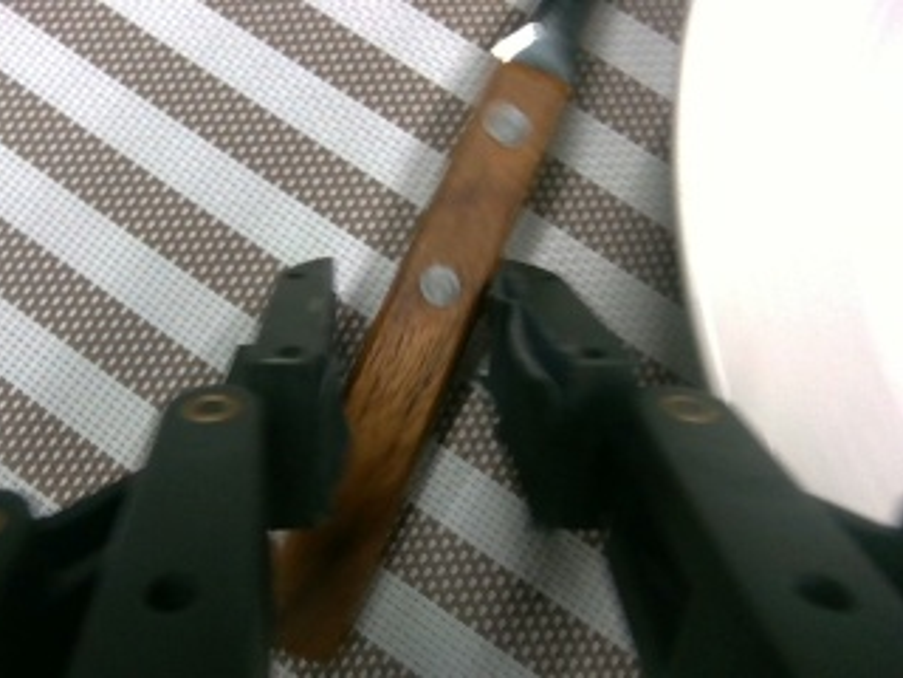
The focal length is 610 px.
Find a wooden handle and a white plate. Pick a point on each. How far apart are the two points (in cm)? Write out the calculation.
Wooden handle: pixel (328, 557), depth ~ 9.2 cm
White plate: pixel (825, 125), depth ~ 9.9 cm
Gap in the image plane ~ 10.5 cm
Depth gap = 9.9 - 9.2 = 0.7 cm
Straight-line distance = sqrt(gap in the image plane**2 + depth gap**2) = sqrt(10.5**2 + 0.7**2) = 10.5 cm
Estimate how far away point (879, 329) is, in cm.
10.4
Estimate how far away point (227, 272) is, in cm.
11.2
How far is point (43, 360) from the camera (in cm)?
11.0
